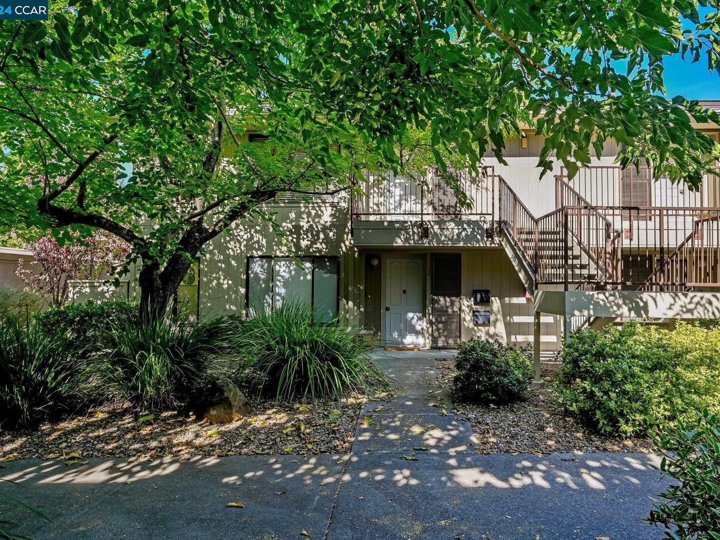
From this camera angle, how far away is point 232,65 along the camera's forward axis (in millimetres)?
3757

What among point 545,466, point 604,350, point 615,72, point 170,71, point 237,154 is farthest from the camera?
point 237,154

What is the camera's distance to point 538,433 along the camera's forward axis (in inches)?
176

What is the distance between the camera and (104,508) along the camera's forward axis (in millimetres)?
3153

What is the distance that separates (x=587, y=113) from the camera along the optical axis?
2144 millimetres

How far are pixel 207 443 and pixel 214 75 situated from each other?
3.66 meters

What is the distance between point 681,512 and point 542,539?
1.13 meters

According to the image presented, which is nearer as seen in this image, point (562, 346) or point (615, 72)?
point (615, 72)

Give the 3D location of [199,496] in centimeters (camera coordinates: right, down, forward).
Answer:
(-122, 174, 330)

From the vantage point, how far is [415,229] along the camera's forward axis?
29.1ft

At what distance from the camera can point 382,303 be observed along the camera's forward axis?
404 inches

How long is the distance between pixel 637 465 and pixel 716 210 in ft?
15.1

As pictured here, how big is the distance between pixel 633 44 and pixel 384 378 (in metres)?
5.36

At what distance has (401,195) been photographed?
31.8 feet

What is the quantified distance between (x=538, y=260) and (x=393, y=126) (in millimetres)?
4953

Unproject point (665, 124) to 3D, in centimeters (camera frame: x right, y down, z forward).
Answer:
(149, -71, 201)

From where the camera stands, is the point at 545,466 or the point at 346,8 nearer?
the point at 346,8

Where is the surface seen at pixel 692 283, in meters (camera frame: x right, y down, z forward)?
(4.75, 0.19, 5.87)

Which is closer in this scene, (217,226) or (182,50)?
(182,50)

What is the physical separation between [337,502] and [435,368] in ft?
16.1

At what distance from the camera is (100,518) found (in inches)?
119

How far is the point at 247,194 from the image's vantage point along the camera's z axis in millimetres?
6660

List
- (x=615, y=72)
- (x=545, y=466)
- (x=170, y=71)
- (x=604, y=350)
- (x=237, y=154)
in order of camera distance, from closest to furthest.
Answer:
(x=615, y=72), (x=170, y=71), (x=545, y=466), (x=604, y=350), (x=237, y=154)
